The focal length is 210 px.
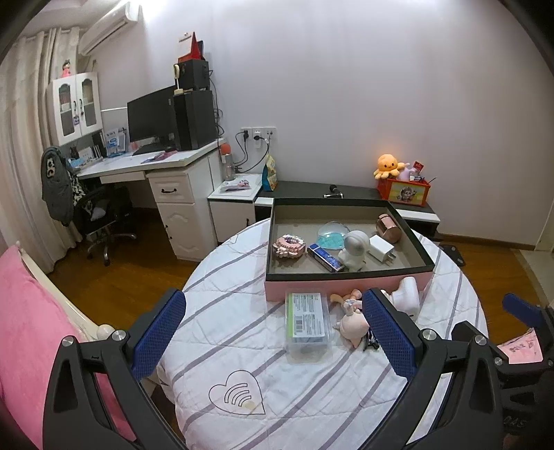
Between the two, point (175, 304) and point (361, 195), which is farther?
point (361, 195)

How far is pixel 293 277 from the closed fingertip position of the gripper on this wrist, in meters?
0.17

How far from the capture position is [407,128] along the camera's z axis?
1105mm

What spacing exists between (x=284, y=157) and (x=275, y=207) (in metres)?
1.04

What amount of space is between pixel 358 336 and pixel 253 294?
0.17 metres

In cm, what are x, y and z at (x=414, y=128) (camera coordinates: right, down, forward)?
(96.6, -66.9, 108.9)

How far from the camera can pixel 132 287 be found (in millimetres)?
1200

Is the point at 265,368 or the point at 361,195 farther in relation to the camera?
the point at 361,195

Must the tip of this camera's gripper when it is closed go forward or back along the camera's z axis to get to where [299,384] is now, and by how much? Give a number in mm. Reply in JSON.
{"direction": "forward", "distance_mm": 73}

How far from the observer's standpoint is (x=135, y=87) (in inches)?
50.13

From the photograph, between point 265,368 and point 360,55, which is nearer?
point 265,368

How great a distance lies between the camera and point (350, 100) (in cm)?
111.1

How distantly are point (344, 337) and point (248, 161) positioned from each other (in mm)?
1411

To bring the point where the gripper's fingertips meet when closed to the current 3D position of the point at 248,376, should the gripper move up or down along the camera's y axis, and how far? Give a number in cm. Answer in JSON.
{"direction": "down", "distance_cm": 14.6}

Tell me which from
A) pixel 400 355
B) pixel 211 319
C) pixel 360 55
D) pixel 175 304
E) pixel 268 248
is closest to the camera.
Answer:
pixel 400 355

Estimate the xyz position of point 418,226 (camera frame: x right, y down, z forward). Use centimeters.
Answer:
(90.7, -0.9, 109.2)

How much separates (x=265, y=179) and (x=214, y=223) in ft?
1.45

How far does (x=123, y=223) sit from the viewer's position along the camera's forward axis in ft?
5.09

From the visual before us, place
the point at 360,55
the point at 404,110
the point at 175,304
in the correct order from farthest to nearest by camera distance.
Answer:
1. the point at 404,110
2. the point at 360,55
3. the point at 175,304

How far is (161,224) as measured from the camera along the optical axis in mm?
1829

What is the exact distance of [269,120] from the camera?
1.30m

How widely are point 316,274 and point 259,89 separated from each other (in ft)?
4.38

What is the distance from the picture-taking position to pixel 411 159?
121.0cm

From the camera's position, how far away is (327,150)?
1331 mm

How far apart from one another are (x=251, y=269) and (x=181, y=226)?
1.03 m

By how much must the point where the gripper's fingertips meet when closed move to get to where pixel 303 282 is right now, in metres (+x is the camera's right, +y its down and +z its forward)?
(0.045, 0.042, 0.160)

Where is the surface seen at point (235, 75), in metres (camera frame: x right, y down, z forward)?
(-0.240, -1.021, 1.151)
